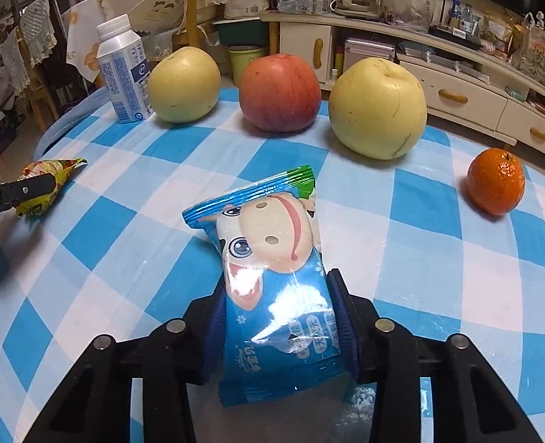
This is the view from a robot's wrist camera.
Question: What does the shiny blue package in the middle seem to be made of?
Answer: Thin plastic film

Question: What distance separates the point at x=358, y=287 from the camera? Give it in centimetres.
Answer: 13cm.

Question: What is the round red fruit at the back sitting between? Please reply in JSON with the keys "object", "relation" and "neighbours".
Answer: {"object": "red fruit", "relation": "between", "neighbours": ["yellow fruit", "yellow fruit"]}

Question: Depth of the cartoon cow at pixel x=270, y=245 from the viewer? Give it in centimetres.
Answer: 11cm.

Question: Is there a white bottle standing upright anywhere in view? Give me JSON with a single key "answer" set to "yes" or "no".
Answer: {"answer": "yes"}

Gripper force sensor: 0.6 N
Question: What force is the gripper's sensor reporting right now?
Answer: The gripper's force sensor reads 0.6 N.

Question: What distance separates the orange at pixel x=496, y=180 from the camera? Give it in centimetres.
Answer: 13cm.

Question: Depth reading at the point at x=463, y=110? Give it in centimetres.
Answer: 85cm.

